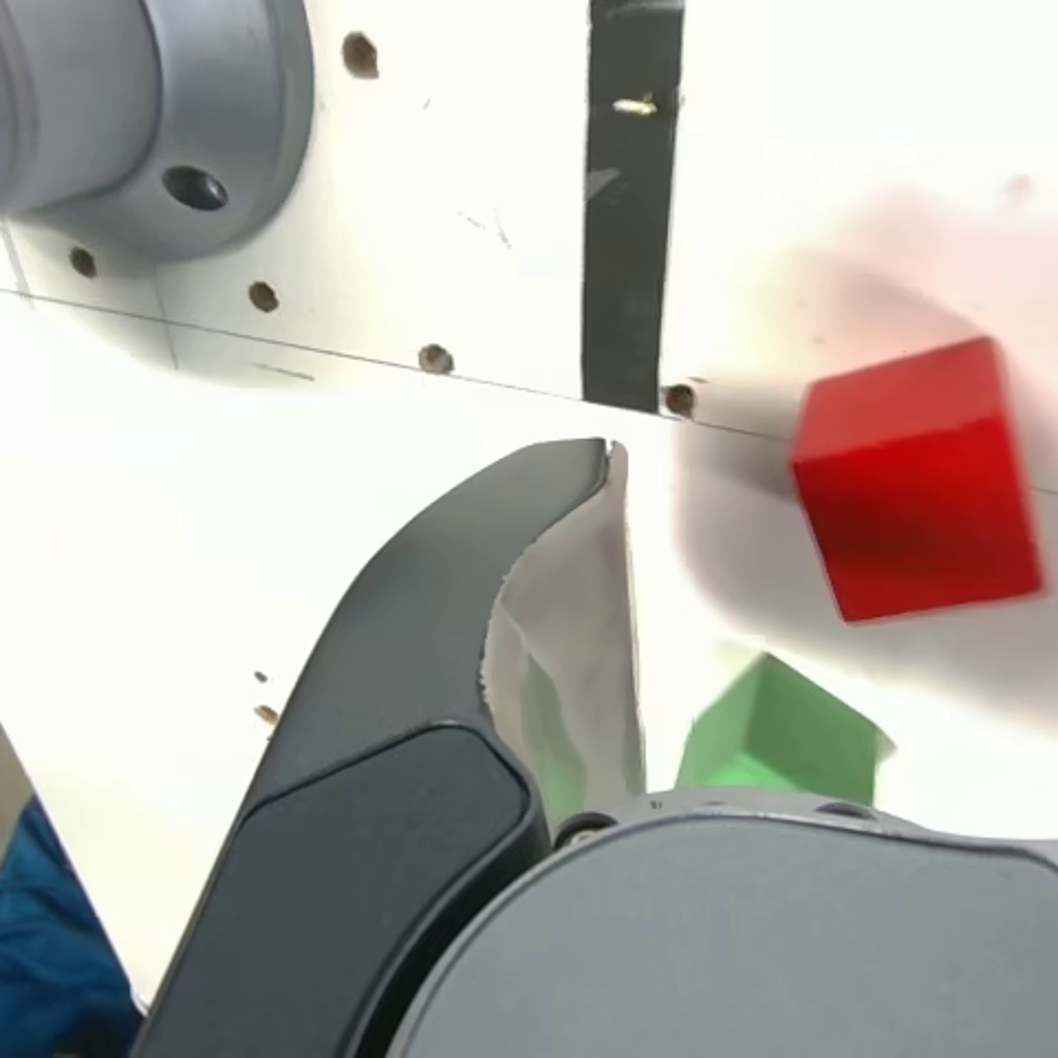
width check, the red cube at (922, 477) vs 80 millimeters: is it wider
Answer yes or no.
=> No.
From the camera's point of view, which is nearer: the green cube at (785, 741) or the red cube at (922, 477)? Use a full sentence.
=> Looking at the green cube at (785, 741) and the red cube at (922, 477), what sits nearer the lens is the red cube.
